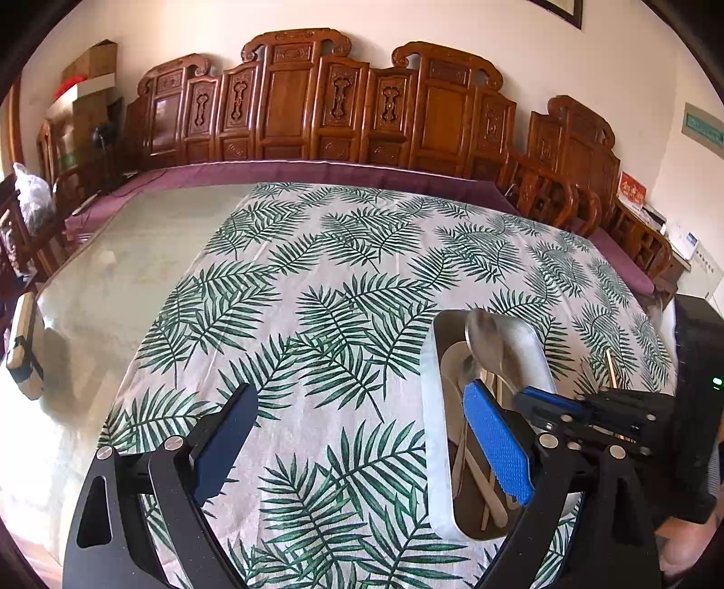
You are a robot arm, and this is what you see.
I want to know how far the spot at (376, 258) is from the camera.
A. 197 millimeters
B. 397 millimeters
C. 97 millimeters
B.
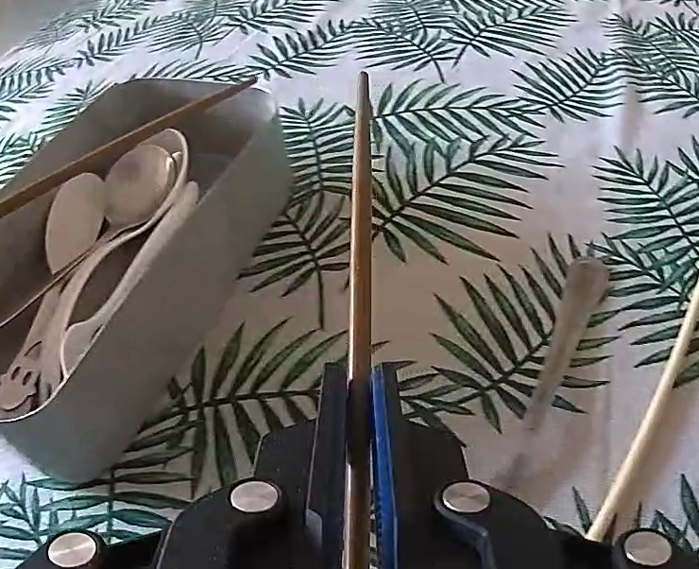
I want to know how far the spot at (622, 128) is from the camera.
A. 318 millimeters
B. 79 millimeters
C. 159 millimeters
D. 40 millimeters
A.
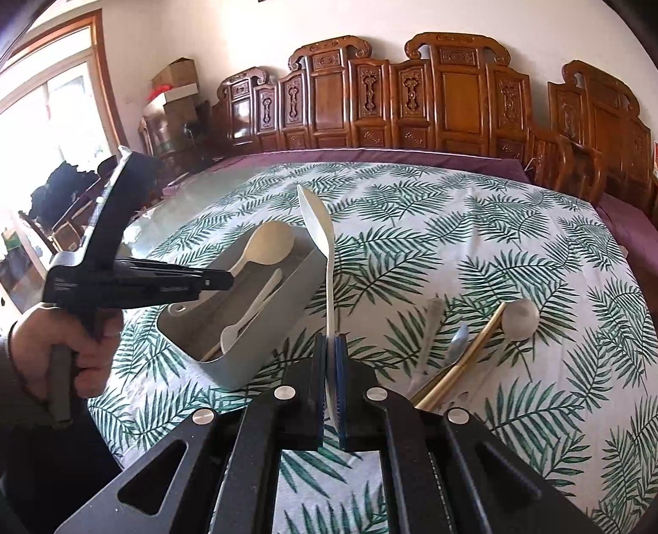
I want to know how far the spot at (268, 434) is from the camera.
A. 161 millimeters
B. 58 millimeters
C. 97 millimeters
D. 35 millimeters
B.
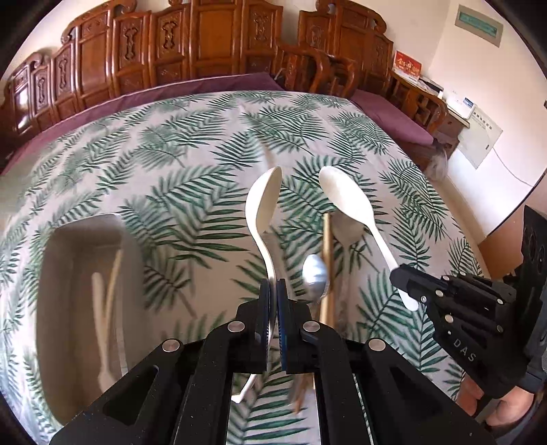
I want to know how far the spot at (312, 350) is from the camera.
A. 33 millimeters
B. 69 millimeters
B.
